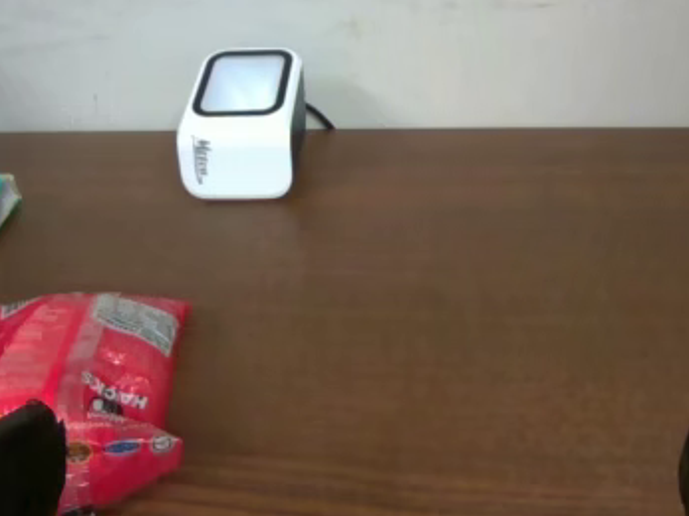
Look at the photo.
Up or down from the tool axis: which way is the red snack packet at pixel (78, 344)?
down
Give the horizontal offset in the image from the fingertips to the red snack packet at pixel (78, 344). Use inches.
5.5 in left
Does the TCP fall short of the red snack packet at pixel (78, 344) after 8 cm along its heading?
yes
